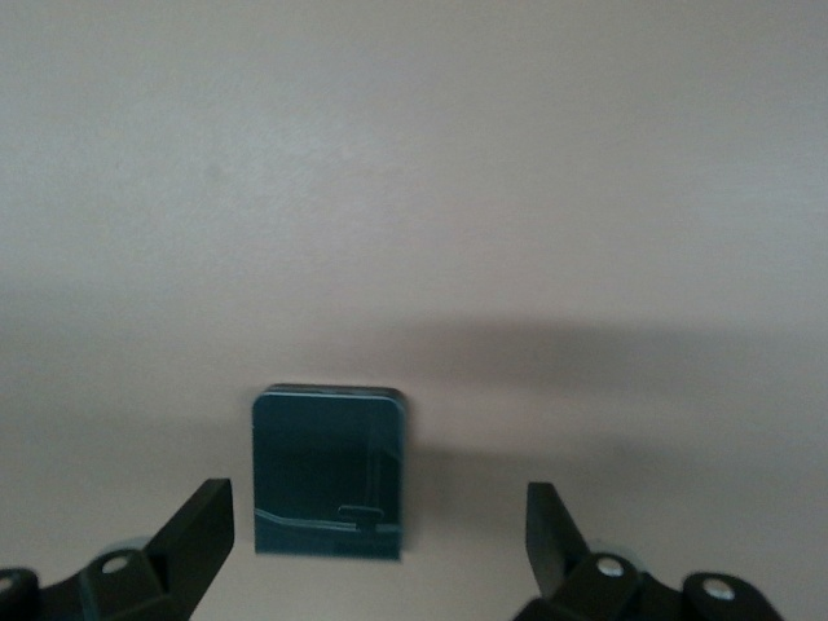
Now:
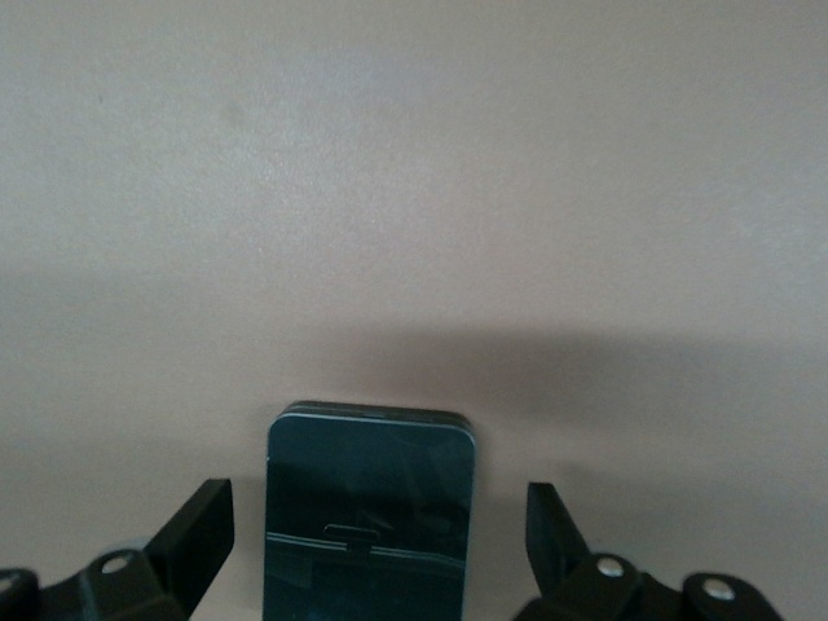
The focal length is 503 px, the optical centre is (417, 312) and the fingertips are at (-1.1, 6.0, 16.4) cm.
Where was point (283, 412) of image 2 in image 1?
[264, 391]
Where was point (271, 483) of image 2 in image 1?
[256, 445]
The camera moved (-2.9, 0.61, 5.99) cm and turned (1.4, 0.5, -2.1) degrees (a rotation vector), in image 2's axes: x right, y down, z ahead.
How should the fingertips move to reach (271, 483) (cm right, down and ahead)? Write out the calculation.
Same point in image 1: (256, 445)
Lens distortion: small
With the camera's turn undone = (256, 445) rotated by (-1.4, -0.5, 2.1) degrees = (245, 452)
Disparity in y = 452 − 483 = -31 px
Pixels from centre = 452 − 312 = 140 px
Depth = (focal length × move down − pixels from centre × move ahead) / disparity = (503 × 0.61 − 140 × 5.99) / (-31) = (306.83 − 838.6) / (-31) = -531.77 / (-31) = 17.2 cm
Right of the camera = (x − centre x) × depth / focal length = (271 − 417) × 17.2 / 503 = -5.0 cm
Down from the camera = (y − centre y) × depth / focal length = (483 − 312) × 17.2 / 503 = 5.8 cm
From the fingertips = (right, down, depth) − fingertips = (-5.0, 5.8, 17.2) − (-1.1, 6.0, 16.4) = (-3.9, -0.2, 0.8) cm
Between the fingers? maybe
